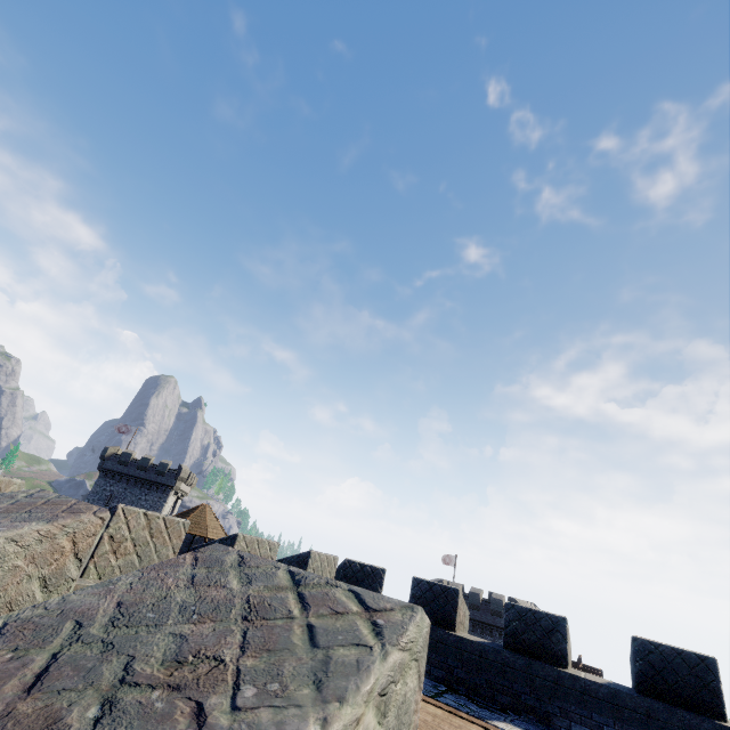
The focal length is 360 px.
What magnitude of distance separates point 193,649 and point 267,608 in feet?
1.03

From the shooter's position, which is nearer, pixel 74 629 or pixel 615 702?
pixel 74 629

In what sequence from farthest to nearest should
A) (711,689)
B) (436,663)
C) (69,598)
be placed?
(436,663) > (711,689) > (69,598)

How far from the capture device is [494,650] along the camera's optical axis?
8.51 metres

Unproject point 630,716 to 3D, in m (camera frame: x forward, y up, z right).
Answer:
(7.07, -6.82, 5.14)

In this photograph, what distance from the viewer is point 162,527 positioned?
5.96 m

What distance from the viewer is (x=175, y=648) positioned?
1195 mm

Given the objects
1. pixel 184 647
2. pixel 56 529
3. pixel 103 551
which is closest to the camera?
pixel 184 647

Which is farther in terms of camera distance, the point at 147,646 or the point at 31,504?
the point at 31,504

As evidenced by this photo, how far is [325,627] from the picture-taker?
133 centimetres

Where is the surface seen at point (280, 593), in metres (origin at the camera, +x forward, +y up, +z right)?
(1.57, -0.98, -0.37)

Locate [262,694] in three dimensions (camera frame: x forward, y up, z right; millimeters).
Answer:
(1012, -912, -283)

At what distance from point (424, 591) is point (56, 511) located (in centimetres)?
977

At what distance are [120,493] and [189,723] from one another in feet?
202

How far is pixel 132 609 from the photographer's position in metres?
1.42

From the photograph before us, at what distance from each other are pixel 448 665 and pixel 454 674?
200 millimetres

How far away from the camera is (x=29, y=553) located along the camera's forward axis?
2.36m

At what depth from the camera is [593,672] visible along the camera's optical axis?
3111 centimetres

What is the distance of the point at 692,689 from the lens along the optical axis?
7.06m

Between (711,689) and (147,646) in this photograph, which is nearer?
(147,646)

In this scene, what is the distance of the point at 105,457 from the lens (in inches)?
1987

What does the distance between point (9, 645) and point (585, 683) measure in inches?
405

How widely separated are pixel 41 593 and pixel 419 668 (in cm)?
259
